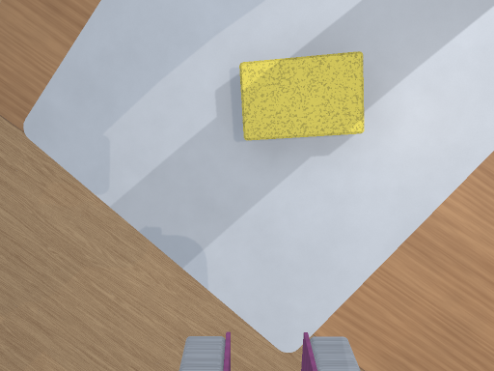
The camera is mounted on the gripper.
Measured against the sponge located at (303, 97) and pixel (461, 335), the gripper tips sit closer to the sponge located at (303, 97).
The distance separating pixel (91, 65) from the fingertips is 32.1 centimeters.
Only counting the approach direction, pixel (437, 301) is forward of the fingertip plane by 20.2 centimeters.
